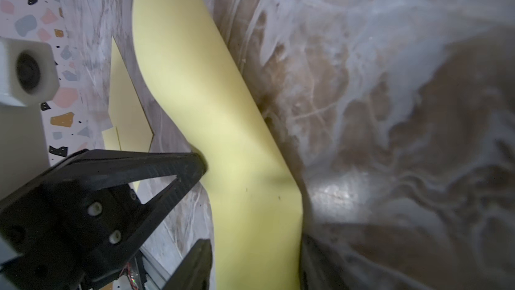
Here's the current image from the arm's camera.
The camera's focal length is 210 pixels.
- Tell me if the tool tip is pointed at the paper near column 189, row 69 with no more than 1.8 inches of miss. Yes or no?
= no
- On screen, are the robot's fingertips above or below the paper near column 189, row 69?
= below
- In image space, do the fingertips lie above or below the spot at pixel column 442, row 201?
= below
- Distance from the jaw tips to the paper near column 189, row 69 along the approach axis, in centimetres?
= 3.5
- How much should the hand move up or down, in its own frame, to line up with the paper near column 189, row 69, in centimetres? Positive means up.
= 6.9
